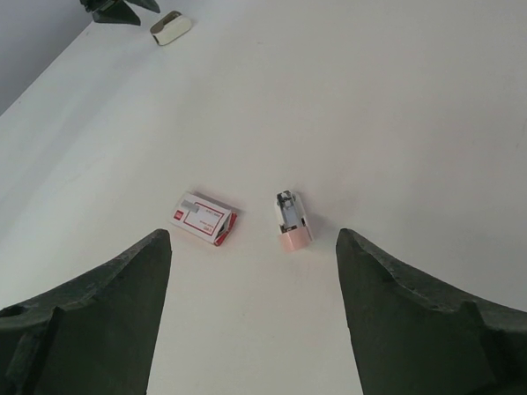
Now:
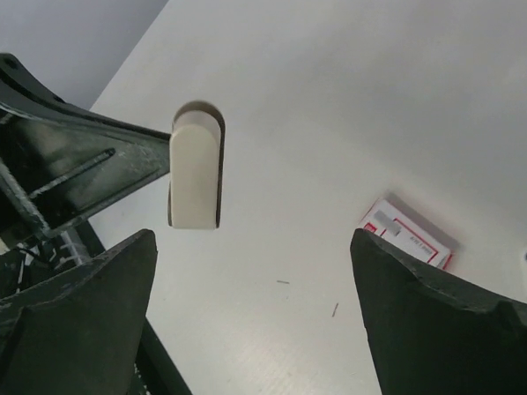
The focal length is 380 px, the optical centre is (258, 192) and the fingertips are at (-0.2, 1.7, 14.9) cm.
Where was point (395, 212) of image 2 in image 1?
[195, 198]
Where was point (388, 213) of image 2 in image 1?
[190, 200]
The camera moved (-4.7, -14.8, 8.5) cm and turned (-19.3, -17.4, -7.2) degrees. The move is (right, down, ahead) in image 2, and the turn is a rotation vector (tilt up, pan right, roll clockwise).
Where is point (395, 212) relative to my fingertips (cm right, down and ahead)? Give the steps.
In image 1: (195, 198)
Lens distortion: small
With the camera's turn undone = (195, 198) rotated by (19.3, 17.4, 7.2) degrees = (320, 64)
Disparity in y = 64 - 212 = -148 px
Pixels from centre = 64 - 192 = -128 px
Depth = (focal length * move down - pixels from centre * move ahead) / disparity = (380 * (-14.8) - (-128) * 8.5) / (-148) = (-5624 - (-1088)) / (-148) = -4536 / (-148) = 30.6 cm
Right of the camera = (x - centre x) * depth / focal length = (395 - 258) * 30.6 / 380 = 11.0 cm
Down from the camera = (y - centre y) * depth / focal length = (212 - 192) * 30.6 / 380 = 1.6 cm
From the fingertips = (right, down, depth) - fingertips = (11.0, 1.6, 30.6) - (-0.2, 1.7, 14.9) = (11.2, -0.1, 15.7) cm
If I closed now, would that point be between the fingertips? no
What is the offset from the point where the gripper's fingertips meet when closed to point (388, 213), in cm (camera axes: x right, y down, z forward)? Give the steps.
In image 1: (190, 200)
Lens distortion: small
With the camera's turn undone = (190, 200) rotated by (19.3, 17.4, 7.2) degrees = (315, 66)
Disparity in y = 66 - 213 = -147 px
Pixels from centre = 66 - 192 = -126 px
Depth = (focal length * move down - pixels from centre * move ahead) / disparity = (380 * (-14.8) - (-126) * 8.5) / (-147) = (-5624 - (-1071)) / (-147) = -4553 / (-147) = 31.0 cm
Right of the camera = (x - centre x) * depth / focal length = (388 - 258) * 31.0 / 380 = 10.6 cm
Down from the camera = (y - centre y) * depth / focal length = (213 - 192) * 31.0 / 380 = 1.7 cm
From the fingertips = (right, down, depth) - fingertips = (10.6, 1.7, 31.0) - (-0.2, 1.7, 14.9) = (10.8, 0.0, 16.1) cm
If I closed now, would that point be between the fingertips? no
